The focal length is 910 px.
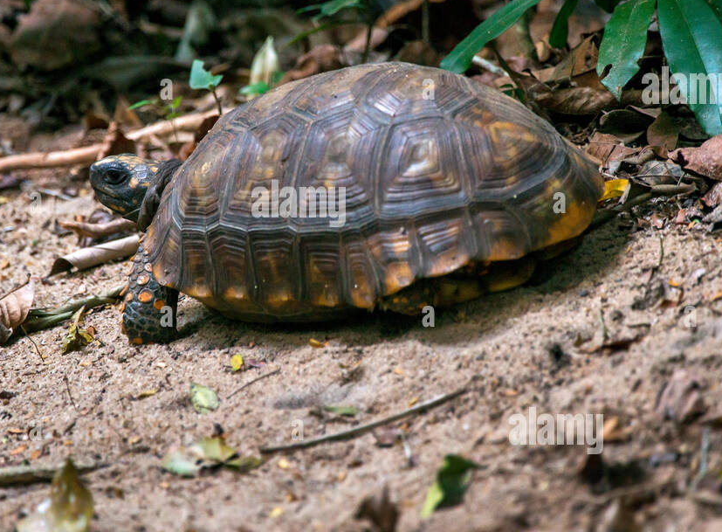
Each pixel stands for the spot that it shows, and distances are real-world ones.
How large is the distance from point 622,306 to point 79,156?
372cm

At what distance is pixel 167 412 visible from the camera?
143 inches

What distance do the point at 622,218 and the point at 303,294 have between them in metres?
1.48

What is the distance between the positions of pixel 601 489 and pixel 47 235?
3.81 m

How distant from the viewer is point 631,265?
3.86 m

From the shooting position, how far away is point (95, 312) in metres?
4.58

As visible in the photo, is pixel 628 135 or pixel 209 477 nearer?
pixel 209 477

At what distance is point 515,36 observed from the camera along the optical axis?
18.3ft

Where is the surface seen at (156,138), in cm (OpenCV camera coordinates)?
(-134, -84, 590)

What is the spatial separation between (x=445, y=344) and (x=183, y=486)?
1.17 meters

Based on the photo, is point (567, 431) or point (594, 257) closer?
point (567, 431)

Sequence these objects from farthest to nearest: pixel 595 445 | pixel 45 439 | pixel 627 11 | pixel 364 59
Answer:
pixel 364 59 > pixel 627 11 > pixel 45 439 > pixel 595 445

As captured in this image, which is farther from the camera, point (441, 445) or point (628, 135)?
point (628, 135)

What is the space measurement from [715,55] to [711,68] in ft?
0.20

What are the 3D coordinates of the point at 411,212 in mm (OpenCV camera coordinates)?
(202, -215, 3690)

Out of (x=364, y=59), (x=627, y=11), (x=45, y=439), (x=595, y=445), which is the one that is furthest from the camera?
(x=364, y=59)

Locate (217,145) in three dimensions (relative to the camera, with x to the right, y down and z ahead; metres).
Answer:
(-0.66, -0.55, 4.16)

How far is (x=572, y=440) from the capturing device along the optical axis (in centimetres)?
300

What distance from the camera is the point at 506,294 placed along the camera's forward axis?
12.7 ft

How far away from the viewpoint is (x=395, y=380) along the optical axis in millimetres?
3556

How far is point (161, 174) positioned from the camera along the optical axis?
4645 mm

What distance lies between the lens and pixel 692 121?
15.0ft

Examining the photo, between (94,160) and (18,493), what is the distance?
3.10 meters
